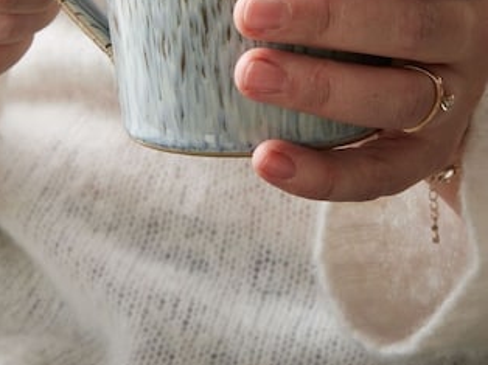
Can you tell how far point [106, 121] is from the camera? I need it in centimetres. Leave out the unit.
69.4

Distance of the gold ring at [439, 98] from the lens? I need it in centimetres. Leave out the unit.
51.1

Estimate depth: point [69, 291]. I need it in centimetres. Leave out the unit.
67.3

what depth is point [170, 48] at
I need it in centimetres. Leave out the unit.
47.3

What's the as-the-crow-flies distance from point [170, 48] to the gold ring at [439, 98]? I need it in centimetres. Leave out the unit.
9.1

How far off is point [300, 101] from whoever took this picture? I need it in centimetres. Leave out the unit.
47.1

